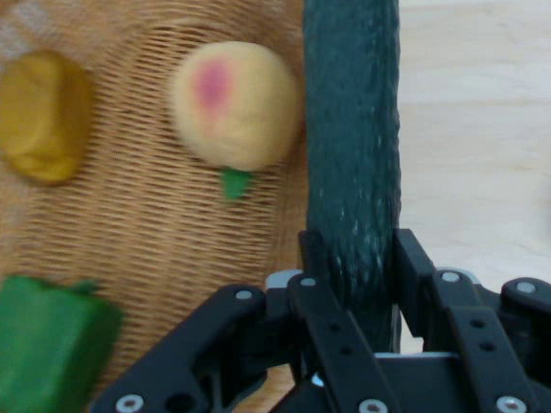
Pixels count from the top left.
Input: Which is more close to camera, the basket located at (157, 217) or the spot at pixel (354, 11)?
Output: the spot at pixel (354, 11)
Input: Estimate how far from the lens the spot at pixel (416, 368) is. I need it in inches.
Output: approx. 4.6 in
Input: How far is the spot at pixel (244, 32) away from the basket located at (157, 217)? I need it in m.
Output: approx. 0.142 m
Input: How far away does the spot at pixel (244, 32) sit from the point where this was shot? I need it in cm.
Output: approx. 40.0 cm
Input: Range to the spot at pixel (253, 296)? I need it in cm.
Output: approx. 14.5 cm
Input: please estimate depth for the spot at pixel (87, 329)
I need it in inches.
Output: approx. 13.0 in
